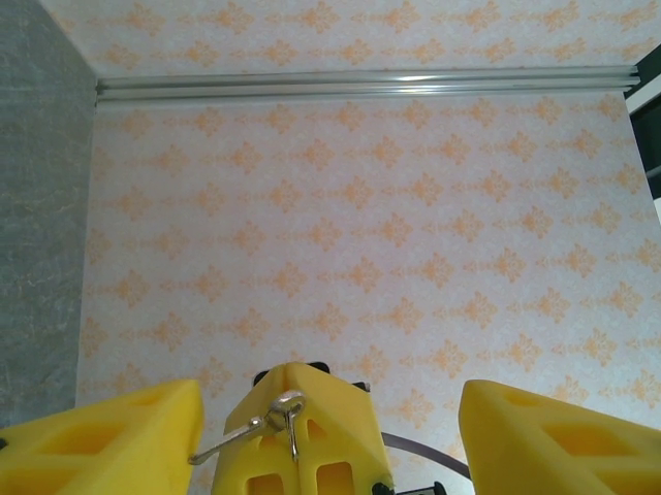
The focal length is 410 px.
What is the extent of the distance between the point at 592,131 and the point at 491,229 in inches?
11.39

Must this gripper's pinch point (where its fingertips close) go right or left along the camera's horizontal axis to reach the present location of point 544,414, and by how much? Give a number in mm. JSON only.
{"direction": "right", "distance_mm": 38}

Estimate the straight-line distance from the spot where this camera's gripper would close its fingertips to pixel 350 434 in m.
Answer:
0.019

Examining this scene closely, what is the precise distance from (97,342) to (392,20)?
66.0 cm

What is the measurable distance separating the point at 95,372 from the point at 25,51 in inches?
17.11

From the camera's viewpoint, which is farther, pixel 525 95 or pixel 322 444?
pixel 525 95

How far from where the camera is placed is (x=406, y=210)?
692 millimetres

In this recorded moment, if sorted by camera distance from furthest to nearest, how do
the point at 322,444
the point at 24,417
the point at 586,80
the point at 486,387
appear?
1. the point at 586,80
2. the point at 24,417
3. the point at 322,444
4. the point at 486,387

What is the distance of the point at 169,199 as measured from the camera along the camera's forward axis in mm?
670

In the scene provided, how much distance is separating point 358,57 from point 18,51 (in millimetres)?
470

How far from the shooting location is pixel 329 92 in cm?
71.1

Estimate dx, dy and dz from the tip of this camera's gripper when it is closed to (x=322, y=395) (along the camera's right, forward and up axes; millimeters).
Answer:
(-2, 19, -6)

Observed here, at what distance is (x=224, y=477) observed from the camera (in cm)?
10.4

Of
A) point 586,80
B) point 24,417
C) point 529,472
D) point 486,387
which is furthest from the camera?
point 586,80

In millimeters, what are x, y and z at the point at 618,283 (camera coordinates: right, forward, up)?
(502, 690, -59)

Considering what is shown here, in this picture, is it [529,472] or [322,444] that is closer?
[529,472]

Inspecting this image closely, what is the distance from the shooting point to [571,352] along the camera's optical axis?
2.160 feet

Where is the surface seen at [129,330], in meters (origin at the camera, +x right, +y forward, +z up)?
(-0.300, 0.619, -0.126)

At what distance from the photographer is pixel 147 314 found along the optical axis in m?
0.626

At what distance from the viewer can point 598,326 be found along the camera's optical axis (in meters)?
0.671

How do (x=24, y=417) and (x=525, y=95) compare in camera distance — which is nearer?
(x=24, y=417)

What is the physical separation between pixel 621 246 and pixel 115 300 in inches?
33.57

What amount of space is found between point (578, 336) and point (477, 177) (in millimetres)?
313

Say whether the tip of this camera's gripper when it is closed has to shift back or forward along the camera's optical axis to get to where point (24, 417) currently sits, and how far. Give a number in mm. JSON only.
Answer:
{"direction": "forward", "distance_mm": 326}

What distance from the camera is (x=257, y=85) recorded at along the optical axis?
697mm

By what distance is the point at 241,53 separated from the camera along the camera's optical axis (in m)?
0.648

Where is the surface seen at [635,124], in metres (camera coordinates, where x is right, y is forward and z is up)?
(0.593, 0.769, 0.238)
